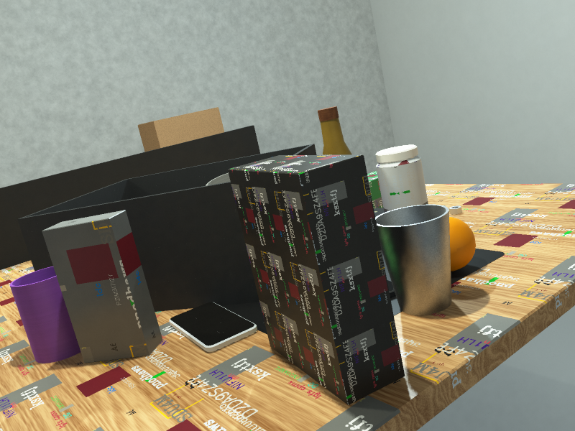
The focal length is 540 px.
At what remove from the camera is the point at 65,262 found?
641 mm

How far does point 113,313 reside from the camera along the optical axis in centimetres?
64.6

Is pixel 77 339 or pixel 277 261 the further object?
pixel 77 339

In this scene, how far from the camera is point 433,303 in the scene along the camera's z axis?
59.4 cm

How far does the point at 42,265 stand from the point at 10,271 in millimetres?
561

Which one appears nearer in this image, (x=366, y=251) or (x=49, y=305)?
(x=366, y=251)

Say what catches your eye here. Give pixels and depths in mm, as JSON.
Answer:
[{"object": "cup", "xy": [417, 256], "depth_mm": 575}, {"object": "box", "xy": [103, 286], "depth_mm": 640}, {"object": "mug", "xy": [44, 316], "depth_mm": 685}]

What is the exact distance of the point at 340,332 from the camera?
1.480 ft

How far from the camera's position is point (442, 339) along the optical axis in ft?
1.767

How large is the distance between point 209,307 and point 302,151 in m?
0.307

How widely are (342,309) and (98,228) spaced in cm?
31.9

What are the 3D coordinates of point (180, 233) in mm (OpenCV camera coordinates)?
(-149, 24, 754)

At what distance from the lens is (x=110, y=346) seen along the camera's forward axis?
25.94 inches

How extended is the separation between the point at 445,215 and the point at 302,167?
0.207m

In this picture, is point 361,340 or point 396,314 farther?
point 396,314

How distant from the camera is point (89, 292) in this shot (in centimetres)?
64.5

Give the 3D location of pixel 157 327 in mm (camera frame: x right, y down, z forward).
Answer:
(-163, 141, 681)

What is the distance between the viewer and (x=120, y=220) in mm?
638
